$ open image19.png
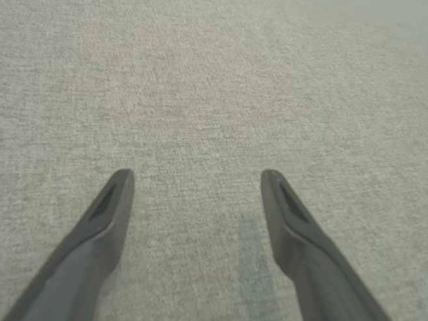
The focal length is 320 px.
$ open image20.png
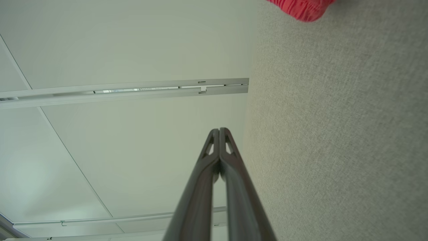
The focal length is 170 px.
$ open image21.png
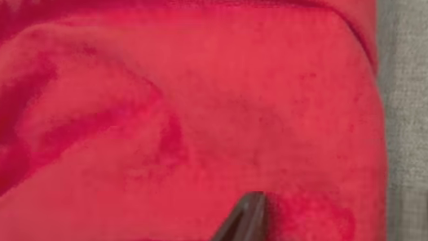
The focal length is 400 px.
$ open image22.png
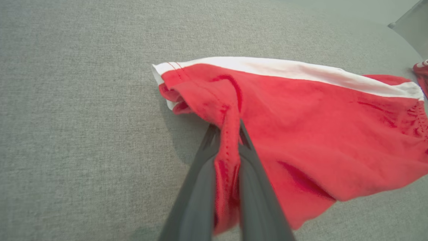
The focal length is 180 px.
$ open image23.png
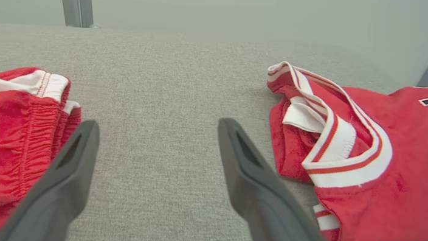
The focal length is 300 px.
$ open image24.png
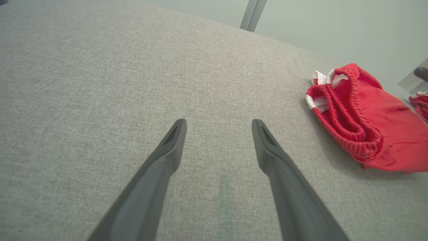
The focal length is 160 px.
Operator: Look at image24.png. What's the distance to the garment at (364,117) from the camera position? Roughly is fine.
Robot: About 7 inches.
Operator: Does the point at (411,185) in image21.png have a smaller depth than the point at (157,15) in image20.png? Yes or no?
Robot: Yes.
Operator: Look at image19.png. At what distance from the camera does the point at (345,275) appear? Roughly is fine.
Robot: About 3 inches.
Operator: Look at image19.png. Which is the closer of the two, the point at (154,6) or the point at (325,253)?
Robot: The point at (325,253).
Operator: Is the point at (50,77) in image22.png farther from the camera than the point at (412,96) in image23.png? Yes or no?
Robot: No.
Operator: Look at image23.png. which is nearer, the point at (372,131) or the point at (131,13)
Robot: The point at (372,131).
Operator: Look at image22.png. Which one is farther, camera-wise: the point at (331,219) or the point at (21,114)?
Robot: The point at (331,219).
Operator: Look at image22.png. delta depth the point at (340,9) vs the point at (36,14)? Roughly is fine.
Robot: About 21 inches.
